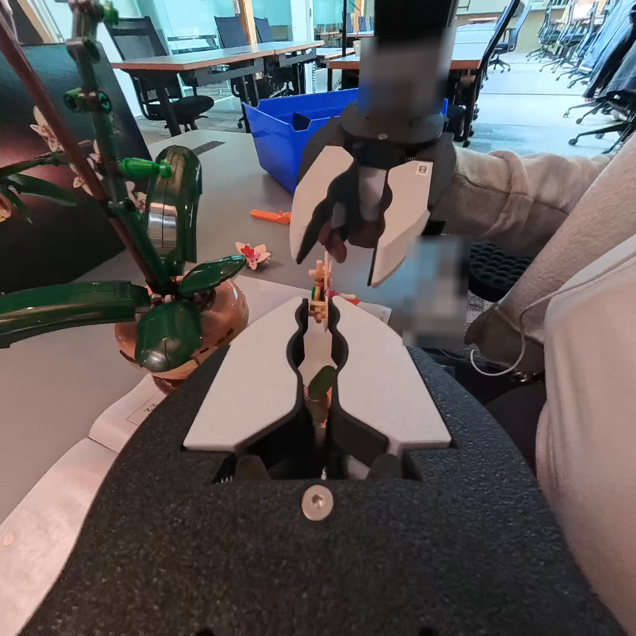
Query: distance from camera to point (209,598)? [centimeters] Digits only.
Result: 4.0
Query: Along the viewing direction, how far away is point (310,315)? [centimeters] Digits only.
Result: 13.9
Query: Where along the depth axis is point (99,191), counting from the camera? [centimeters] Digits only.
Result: 12.1
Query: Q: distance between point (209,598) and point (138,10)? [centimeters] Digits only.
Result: 644.0
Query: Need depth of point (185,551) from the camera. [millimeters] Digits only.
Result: 44
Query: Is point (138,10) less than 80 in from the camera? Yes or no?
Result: no
